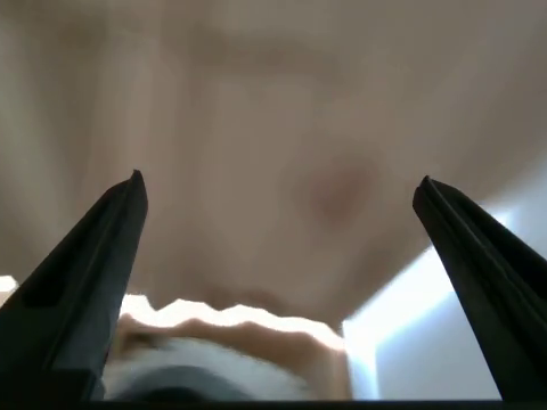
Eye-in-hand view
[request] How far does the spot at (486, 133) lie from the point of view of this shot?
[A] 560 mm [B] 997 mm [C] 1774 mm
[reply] [A]
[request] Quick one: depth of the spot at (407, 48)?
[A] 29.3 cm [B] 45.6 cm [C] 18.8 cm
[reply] [B]
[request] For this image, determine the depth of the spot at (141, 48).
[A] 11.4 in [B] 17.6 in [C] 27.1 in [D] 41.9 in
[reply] [B]
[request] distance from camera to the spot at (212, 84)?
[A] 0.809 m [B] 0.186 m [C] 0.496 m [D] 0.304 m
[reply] [C]
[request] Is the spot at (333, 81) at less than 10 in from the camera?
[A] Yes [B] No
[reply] [B]
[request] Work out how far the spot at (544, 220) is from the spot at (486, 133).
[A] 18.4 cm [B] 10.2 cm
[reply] [A]
